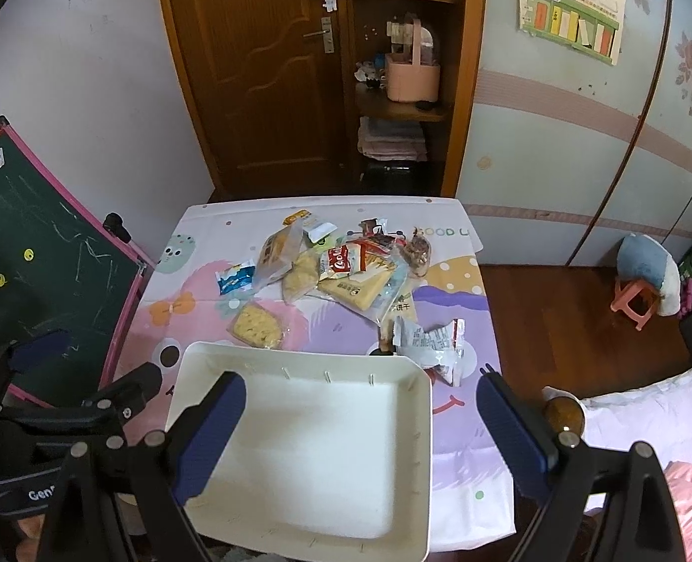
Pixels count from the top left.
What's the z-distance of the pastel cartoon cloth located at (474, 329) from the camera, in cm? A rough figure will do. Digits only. 44
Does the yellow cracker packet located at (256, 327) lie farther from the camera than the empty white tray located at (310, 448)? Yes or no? Yes
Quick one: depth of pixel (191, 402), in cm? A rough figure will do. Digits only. 35
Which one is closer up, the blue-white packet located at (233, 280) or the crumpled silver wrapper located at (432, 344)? crumpled silver wrapper
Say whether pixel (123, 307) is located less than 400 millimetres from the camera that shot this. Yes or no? No
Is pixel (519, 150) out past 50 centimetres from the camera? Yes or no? Yes
